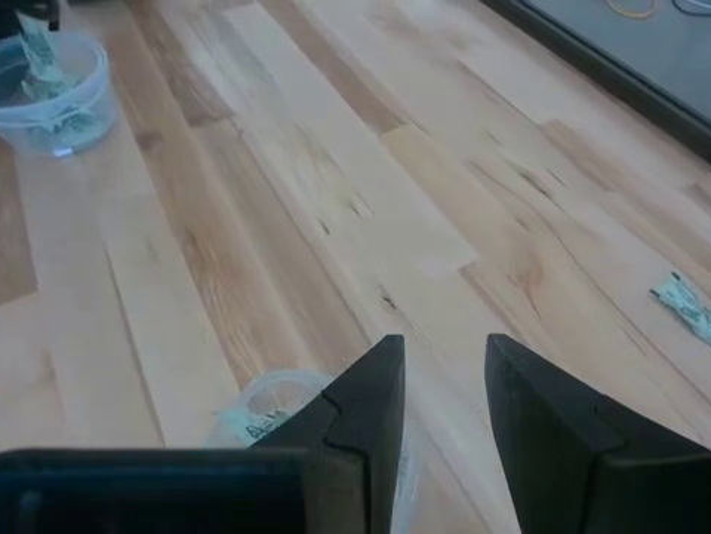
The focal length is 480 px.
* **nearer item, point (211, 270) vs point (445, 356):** point (445, 356)
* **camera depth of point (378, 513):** 7.0 cm
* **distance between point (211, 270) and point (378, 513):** 28.1 cm
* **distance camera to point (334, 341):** 29.4 cm
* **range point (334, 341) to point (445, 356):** 6.7 cm
